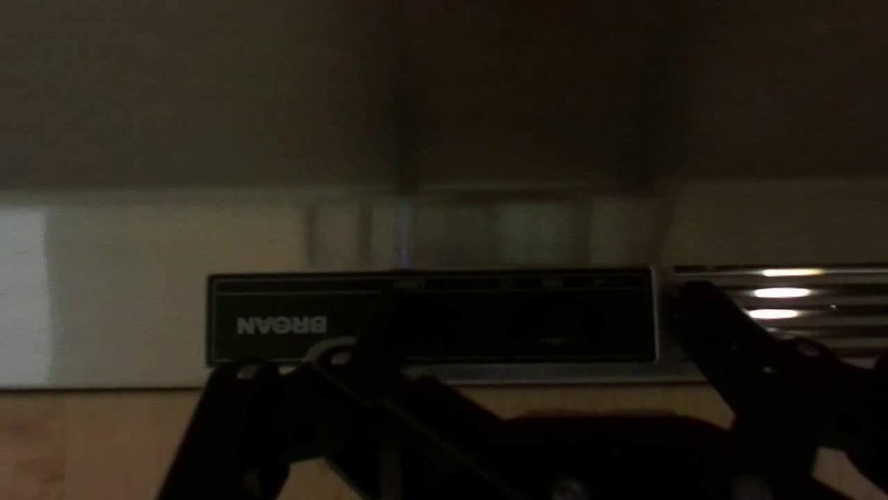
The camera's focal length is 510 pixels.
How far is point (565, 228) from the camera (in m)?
0.16
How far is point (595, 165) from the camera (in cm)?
16.2
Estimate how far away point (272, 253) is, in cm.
16.5
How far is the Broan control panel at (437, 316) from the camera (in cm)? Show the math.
Real size ≈ 14.4 cm
Endpoints: (207, 319), (657, 315)
Apparent size = √((657 − 207)² + (319 − 315)²) = 450 px
Depth = focal length × real size ÷ apparent size = 510 × 14.4 ÷ 450 = 16.3 cm
